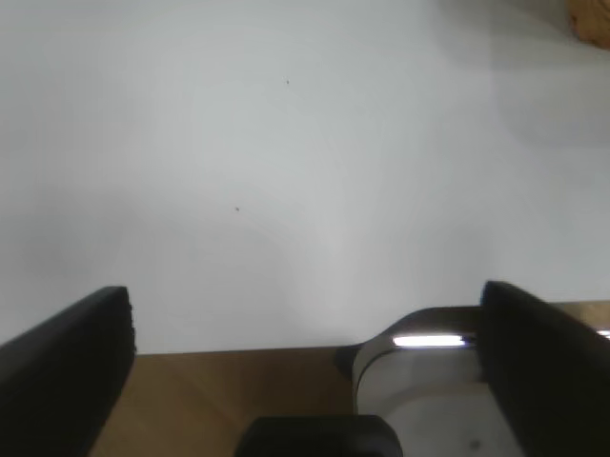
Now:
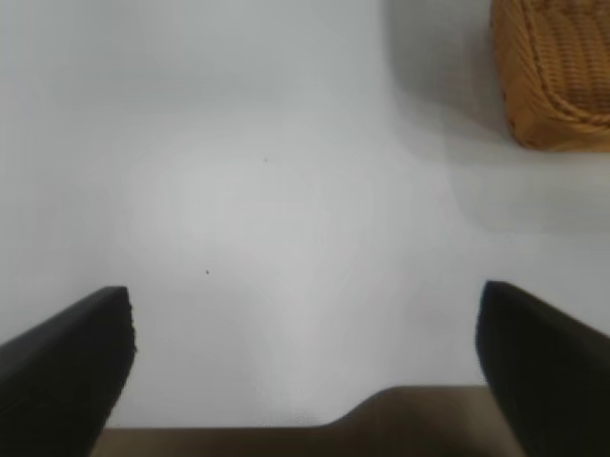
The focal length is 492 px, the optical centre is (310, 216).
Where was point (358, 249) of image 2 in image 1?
[391, 176]
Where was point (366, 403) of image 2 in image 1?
[398, 325]
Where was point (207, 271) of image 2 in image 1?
[238, 205]
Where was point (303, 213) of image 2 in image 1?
[332, 139]
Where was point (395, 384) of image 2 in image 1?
[426, 308]
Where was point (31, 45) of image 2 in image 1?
out of view
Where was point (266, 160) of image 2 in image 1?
[290, 79]
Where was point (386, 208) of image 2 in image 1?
[422, 127]
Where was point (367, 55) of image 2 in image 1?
out of view
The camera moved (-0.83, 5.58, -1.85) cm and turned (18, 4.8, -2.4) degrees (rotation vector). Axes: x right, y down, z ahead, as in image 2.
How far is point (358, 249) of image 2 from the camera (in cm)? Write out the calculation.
Same point in image 1: (391, 176)
Lens distortion: small
Corrected for the turn = (391, 176) rotated by (-18, -4.8, 2.4) degrees = (349, 335)
Disparity in y = 335 - 249 = 86 px
Pixels from centre = 335 - 216 = 119 px
Depth = (focal length × move down - pixels from centre × move ahead) / disparity = (492 × 5.58 - 119 × (-1.85)) / 86 = (2745.36 - (-220.15)) / 86 = 2965.51 / 86 = 34.5 cm
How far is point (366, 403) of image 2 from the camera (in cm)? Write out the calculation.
Same point in image 1: (398, 325)
Lens distortion: small
Corrected for the turn = (398, 325) rotated by (-18, -4.8, 2.4) degrees = (356, 507)
Disparity in y = 507 - 403 = 104 px
Pixels from centre = 507 - 216 = 291 px
Depth = (focal length × move down - pixels from centre × move ahead) / disparity = (492 × 5.58 - 291 × (-1.85)) / 104 = (2745.36 - (-538.35)) / 104 = 3283.71 / 104 = 31.6 cm
